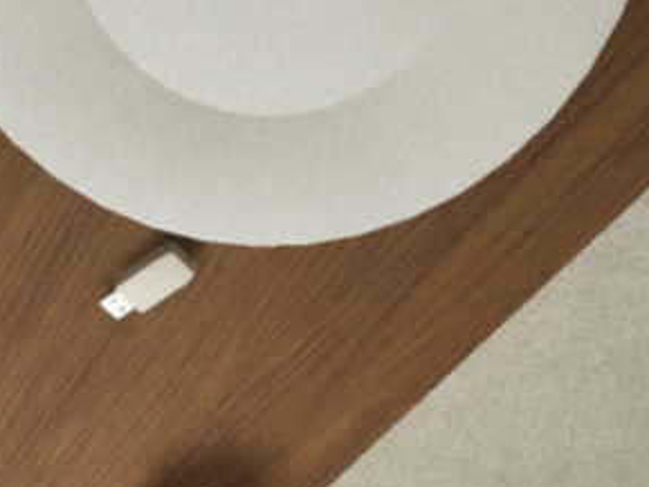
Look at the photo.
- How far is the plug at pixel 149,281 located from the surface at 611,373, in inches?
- 51.6 in
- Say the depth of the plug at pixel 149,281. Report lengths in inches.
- 15.9 in
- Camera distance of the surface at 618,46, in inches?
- 14.6 in
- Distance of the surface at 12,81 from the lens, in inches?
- 13.6 in
